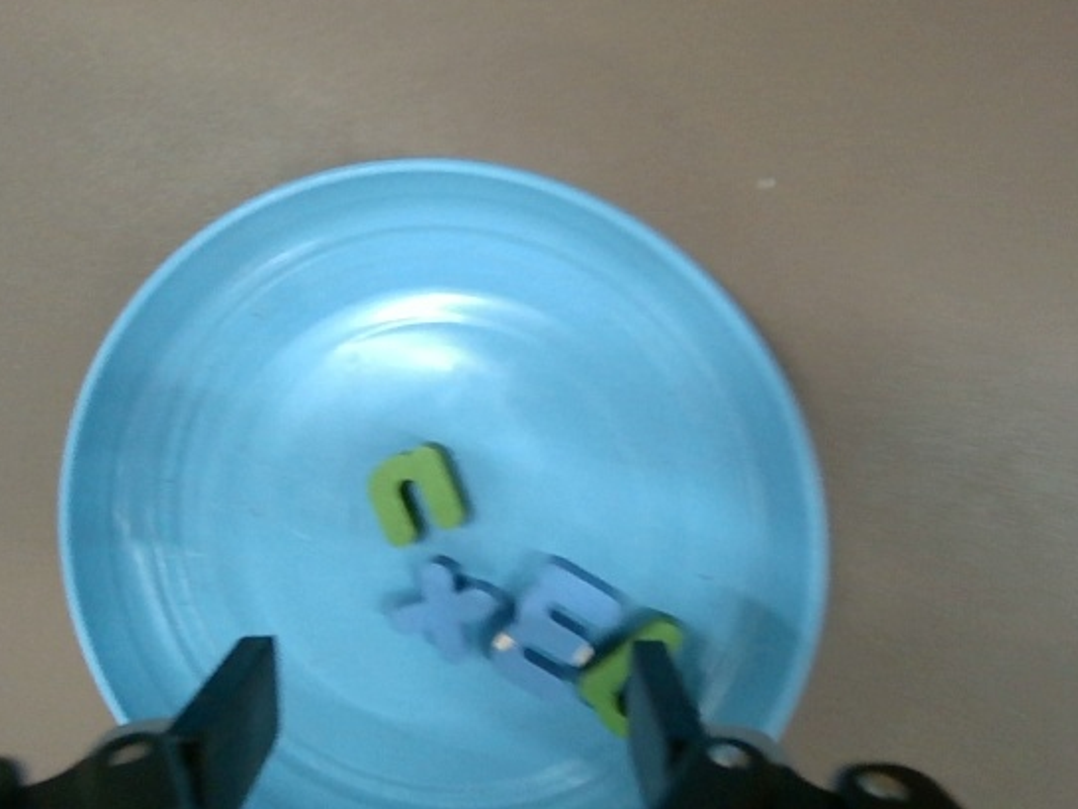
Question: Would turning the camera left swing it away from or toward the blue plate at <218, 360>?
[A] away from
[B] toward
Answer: [B] toward

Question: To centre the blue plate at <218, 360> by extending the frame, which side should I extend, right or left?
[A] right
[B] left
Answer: [B] left

